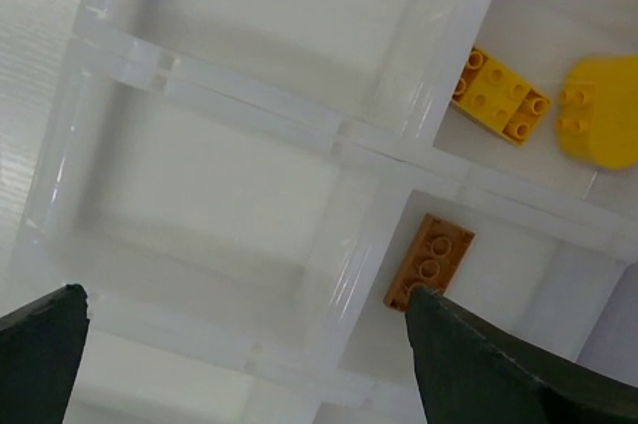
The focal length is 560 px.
Input: To approach the orange brick @ [429, 261] from its side facing away from the gripper, should you come in from the left or right, in the camera's view?
Output: right
Input: If this image loads line by line from the bottom up, which of the yellow-orange brick @ [500, 93] or the orange brick @ [429, 261] appears on screen first?
Output: the orange brick
Input: Taking x to grow rightward, would the offset dx = x_object - x_centre for the orange brick @ [429, 261] be negative or positive?
Output: positive
